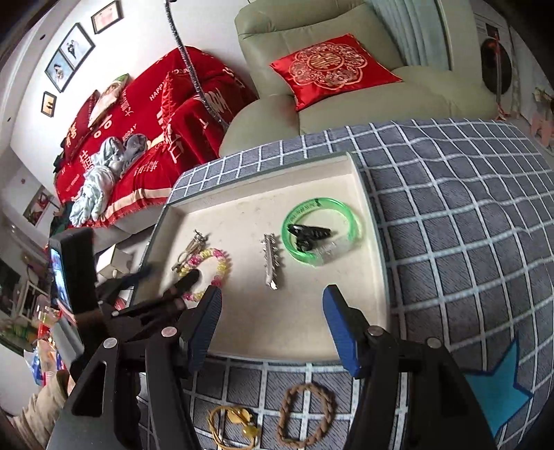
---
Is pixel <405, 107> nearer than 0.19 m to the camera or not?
No.

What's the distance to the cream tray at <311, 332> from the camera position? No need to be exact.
0.16 m.

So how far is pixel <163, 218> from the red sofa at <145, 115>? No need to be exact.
1.36 m.

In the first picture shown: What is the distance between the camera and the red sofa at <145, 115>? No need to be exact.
1.12 m.

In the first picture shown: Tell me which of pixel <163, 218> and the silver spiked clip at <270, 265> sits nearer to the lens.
The silver spiked clip at <270, 265>.

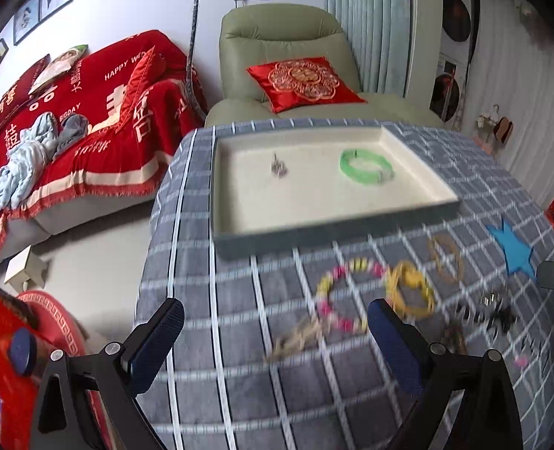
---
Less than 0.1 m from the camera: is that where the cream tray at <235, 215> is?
No.

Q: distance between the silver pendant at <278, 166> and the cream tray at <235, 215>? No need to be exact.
0.10 m.

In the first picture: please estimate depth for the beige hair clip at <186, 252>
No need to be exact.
0.26 m.

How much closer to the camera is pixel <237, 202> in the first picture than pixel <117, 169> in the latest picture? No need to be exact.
0.43 m.

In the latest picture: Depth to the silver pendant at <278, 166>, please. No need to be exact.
0.30 m.

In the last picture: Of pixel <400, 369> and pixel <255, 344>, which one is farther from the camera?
Pixel <255, 344>.

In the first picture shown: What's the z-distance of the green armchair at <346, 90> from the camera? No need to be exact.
0.56 m.

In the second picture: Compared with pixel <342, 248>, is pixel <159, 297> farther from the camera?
No.

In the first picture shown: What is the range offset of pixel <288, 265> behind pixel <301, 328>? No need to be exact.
0.04 m.

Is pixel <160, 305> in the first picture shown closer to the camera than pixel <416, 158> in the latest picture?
Yes.

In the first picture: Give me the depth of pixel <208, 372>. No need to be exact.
0.18 m.

